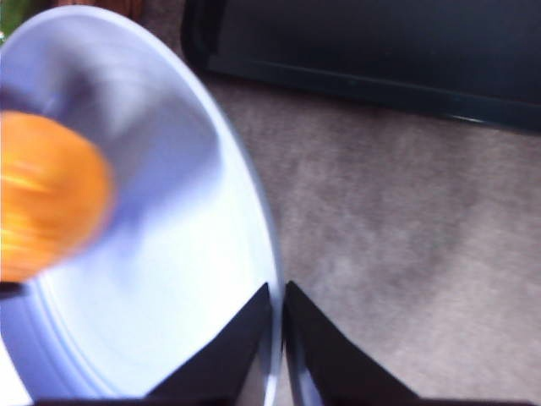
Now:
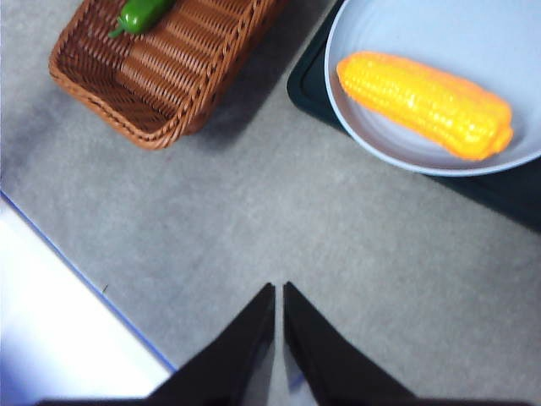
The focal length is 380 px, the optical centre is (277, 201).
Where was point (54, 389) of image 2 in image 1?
out of view
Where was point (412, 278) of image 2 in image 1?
[412, 277]
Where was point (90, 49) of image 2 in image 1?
out of view
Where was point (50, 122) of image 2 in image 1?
hidden
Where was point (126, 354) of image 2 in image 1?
out of view
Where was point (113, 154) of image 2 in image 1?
hidden
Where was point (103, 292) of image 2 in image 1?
hidden
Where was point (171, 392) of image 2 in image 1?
on the gripper
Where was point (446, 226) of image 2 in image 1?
[444, 181]
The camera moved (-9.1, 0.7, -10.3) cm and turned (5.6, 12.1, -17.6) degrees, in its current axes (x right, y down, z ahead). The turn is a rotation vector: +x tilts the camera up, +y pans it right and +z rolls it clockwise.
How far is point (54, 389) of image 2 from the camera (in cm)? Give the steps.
Match in image 1: out of view, so can't triangulate
Depth by eye ≈ 36.3 cm
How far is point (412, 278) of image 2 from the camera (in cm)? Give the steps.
Match in image 1: (412, 277)
Lens distortion: small
With the camera's turn undone = (412, 277) rotated by (-5.6, -12.1, 17.6) degrees = (297, 337)
Disparity in x = 297 − 412 = -115 px
Pixels from centre = 297 − 277 = 20 px
Depth = (focal length × move right − pixels from centre × move ahead) ÷ disparity = (380 × (-9.1) − 20 × (-10.3)) ÷ (-115) = (-3458 − (-206)) ÷ (-115) = -3252 ÷ (-115) = 28.3 cm
